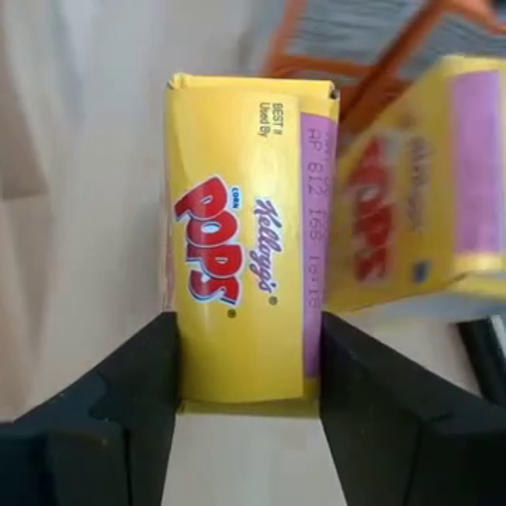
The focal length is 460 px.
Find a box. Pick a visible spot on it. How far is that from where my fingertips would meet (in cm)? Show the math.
Where the fingertips would meet: at (243, 333), depth ≈ 10.9 cm
Box: at (252, 132), depth ≈ 9.5 cm
Forward = object depth − fingertip depth = 9.5 − 10.9 = -1.4 cm
Right of the fingertips ≈ 0.1 cm
Down from the fingertips ≈ -4.4 cm
Total distance = √(forward² + right² + down²) = √((-1.4)² + 0.1² + (-4.4)²) = 4.6 cm
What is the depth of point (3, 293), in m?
0.359
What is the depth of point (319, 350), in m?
0.093
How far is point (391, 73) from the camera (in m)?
0.178
